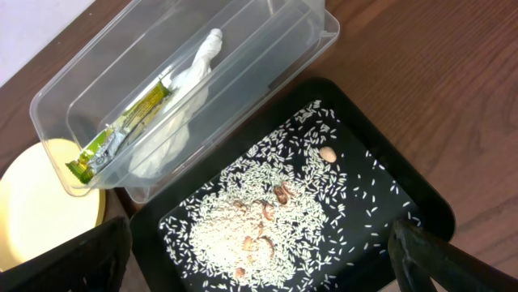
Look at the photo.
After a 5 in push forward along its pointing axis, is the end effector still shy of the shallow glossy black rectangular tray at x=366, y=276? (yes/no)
no
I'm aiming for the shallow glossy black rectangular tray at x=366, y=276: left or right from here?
right
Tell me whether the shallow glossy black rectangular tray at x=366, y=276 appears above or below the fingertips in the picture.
below
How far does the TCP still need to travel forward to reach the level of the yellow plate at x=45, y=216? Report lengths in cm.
21.0
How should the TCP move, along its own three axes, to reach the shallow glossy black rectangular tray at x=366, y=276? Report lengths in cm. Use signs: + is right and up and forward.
(10.2, -14.3, 10.0)
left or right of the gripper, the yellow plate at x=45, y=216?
left
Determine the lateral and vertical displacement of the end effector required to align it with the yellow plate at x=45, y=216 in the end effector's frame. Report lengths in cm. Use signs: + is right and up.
(-29.1, -16.6)
